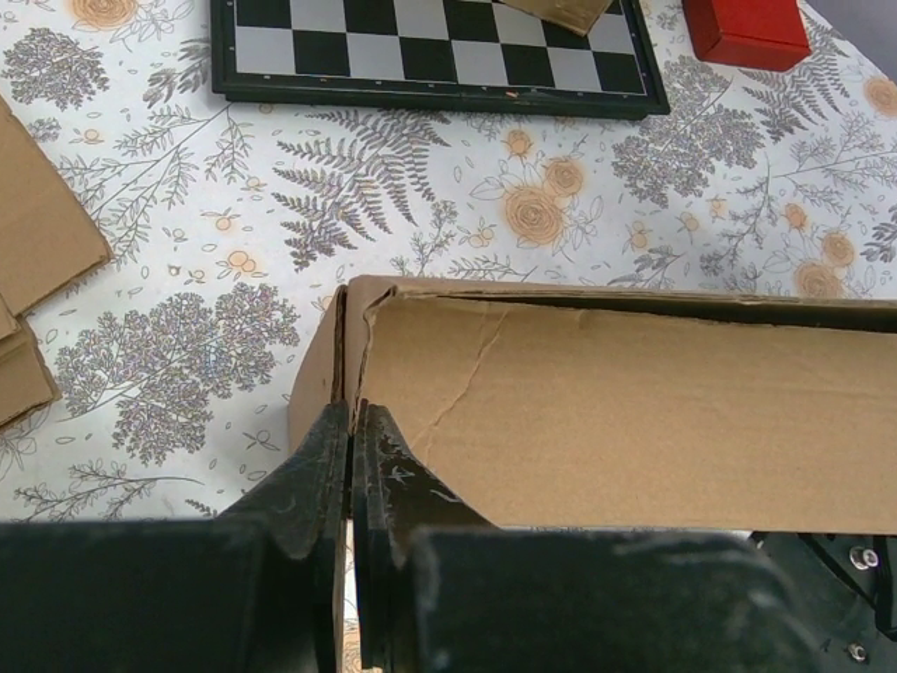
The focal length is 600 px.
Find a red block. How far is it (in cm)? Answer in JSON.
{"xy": [747, 31], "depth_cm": 46.1}
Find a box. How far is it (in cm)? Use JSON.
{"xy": [603, 407], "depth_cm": 15.3}
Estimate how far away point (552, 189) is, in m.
0.41
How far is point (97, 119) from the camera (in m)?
0.36
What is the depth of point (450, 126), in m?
0.41
